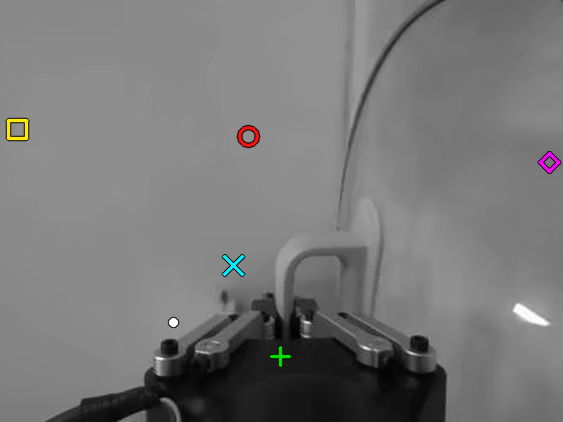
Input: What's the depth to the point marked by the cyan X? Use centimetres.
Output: 66.9 cm
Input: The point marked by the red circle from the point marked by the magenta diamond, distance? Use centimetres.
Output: 45.4 cm
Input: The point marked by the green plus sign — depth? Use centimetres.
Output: 16.3 cm
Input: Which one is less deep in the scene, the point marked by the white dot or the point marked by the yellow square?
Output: the point marked by the yellow square
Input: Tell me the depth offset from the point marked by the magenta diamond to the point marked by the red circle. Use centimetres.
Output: 40.4 cm
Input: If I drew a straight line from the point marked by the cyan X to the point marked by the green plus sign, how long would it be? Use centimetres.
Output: 51.4 cm
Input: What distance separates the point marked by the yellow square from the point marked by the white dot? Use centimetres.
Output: 42.2 cm
